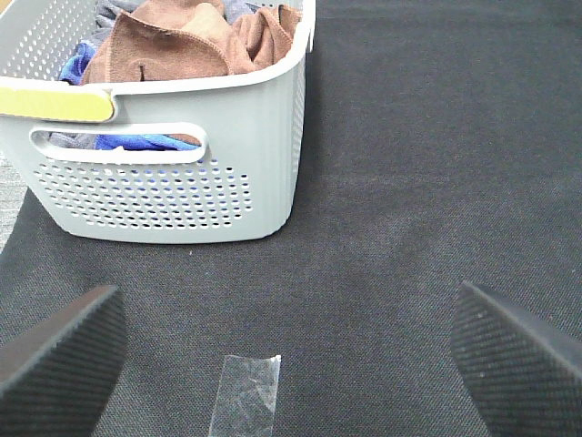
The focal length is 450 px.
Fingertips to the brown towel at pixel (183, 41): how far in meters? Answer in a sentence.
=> Distance from the claw tips to the brown towel at pixel (183, 41) is estimated at 0.39m.
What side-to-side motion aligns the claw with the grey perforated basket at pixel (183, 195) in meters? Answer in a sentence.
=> The lateral move that lines the hand up with the grey perforated basket at pixel (183, 195) is 0.08m left.
